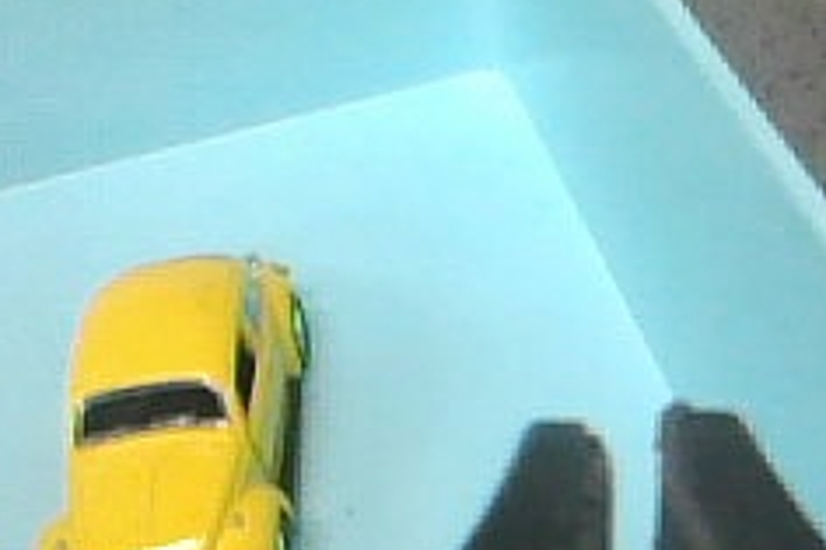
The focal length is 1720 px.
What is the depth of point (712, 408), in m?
0.353
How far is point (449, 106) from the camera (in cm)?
48.3
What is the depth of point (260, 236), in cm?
44.4
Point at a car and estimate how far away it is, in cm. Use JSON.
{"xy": [169, 537], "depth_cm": 32.8}
